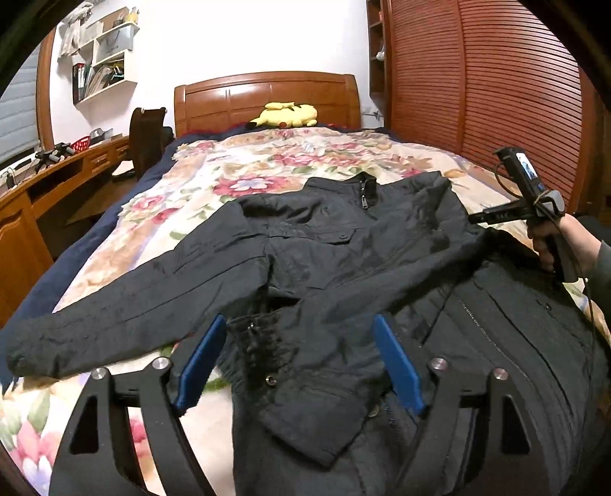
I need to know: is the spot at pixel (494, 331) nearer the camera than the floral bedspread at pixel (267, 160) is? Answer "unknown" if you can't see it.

yes

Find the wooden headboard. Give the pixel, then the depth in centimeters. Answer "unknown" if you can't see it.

(267, 95), 142 cm

